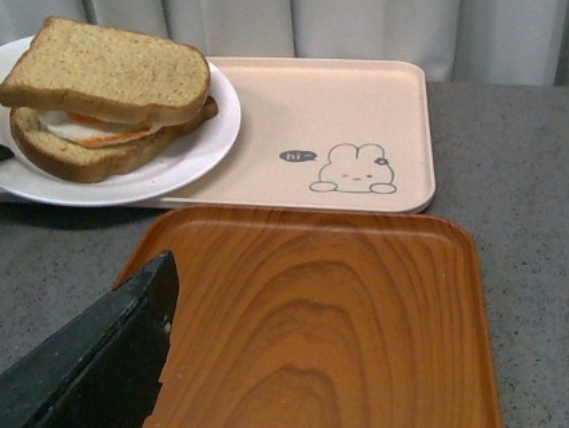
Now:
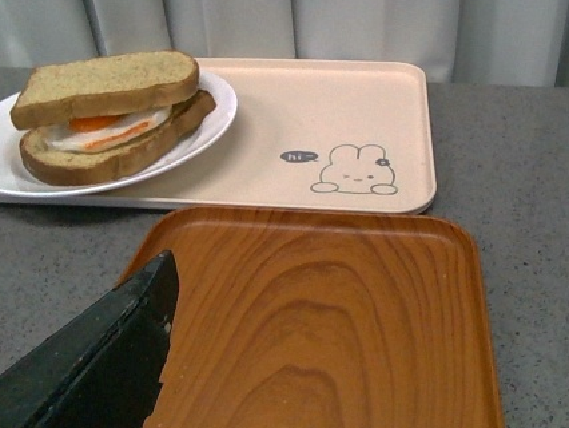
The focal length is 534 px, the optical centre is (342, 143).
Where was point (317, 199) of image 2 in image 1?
[315, 199]
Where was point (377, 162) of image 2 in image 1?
[376, 161]
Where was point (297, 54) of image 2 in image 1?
[296, 53]
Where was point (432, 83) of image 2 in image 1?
[431, 82]
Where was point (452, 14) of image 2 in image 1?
[451, 13]
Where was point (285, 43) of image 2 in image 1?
[284, 42]
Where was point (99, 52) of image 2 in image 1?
hidden
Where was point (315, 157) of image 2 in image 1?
[314, 156]
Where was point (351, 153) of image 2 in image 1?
[350, 152]
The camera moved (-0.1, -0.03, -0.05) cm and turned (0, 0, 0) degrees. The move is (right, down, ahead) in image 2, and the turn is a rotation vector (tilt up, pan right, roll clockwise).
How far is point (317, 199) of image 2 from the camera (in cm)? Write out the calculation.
In image 1: (315, 199)
Lens distortion: small
Without the rotation = (315, 199) rotated by (0, 0, 0) degrees = (315, 199)
Shift in x = 315 - 317 = -2 px, too small to triangulate
Depth: about 42.2 cm
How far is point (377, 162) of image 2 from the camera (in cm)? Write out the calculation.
In image 1: (376, 161)
Lens distortion: small
Without the rotation = (376, 161) rotated by (0, 0, 0) degrees = (376, 161)
Shift in x = 376 - 377 = -1 px, too small to triangulate
Depth: about 46.5 cm
